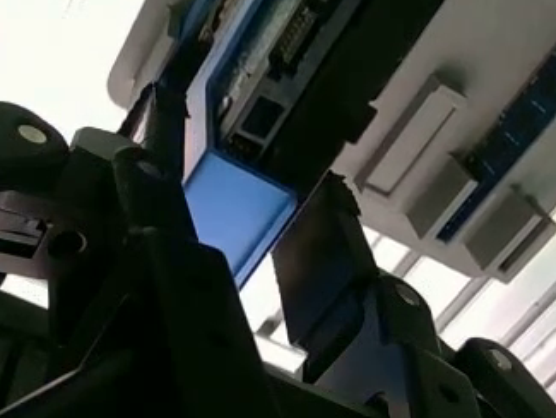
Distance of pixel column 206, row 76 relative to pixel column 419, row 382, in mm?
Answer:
I get 88 mm.
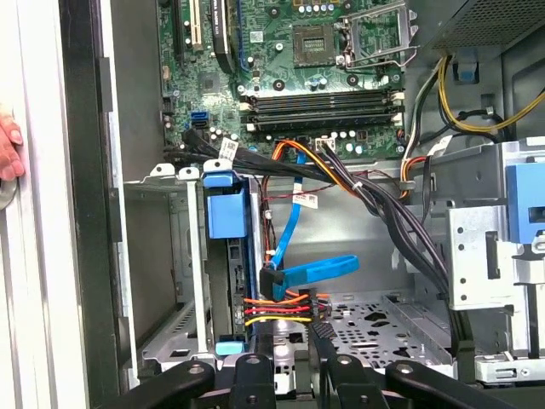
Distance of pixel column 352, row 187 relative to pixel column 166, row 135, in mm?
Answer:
I get 196 mm.
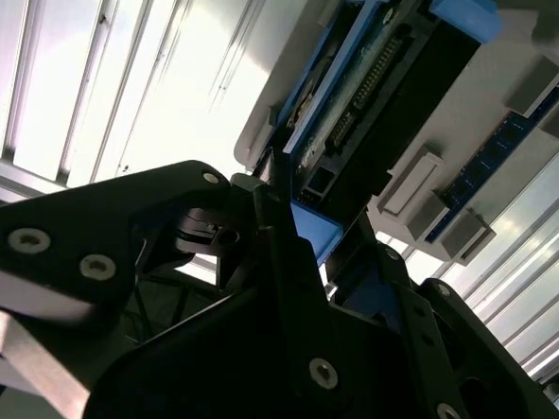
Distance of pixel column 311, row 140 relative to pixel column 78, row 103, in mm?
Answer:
I get 207 mm.
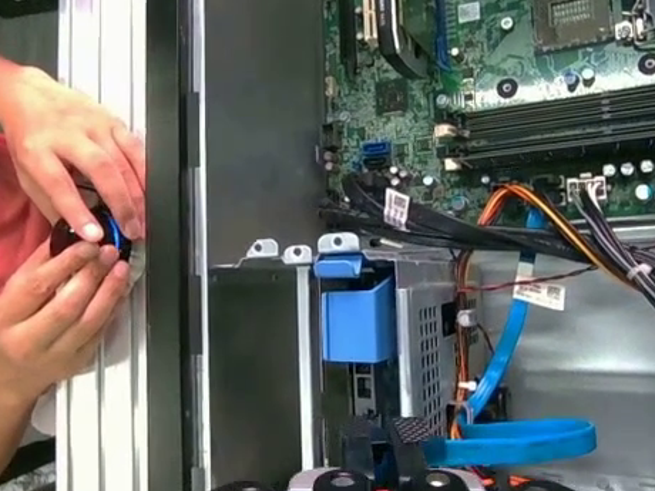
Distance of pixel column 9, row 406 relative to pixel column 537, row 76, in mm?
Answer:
I get 503 mm.
